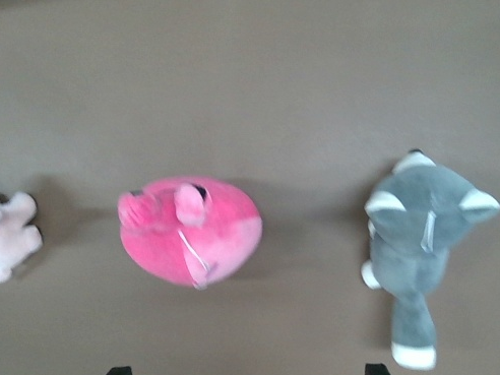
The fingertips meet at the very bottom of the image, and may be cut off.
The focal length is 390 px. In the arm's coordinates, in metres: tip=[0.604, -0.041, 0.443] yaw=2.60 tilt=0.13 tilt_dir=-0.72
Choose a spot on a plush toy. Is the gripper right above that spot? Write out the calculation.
Plush toy: pixel (190, 230)
Where the gripper would land: (302, 241)
Offset right in the image ~ -0.120 m
Offset up in the image ~ 0.033 m
Image right, in the arm's axes = (cos(yaw), sin(yaw)) = (cos(2.60), sin(2.60)) = (-0.857, 0.516)
Image up, in the arm's axes = (-sin(yaw), cos(yaw)) = (-0.516, -0.857)
Move = offset right * image right + offset up * image up = -0.120 * (-0.857, 0.516) + 0.033 * (-0.516, -0.857) = (0.086, -0.090) m
Goal = tip + move = (0.604, -0.041) + (0.086, -0.090) = (0.690, -0.131) m
Length of the move = sqrt(0.086**2 + (-0.090)**2) = 0.124 m
Lined up (within 0.02 m)? 0.124 >= 0.02, so no
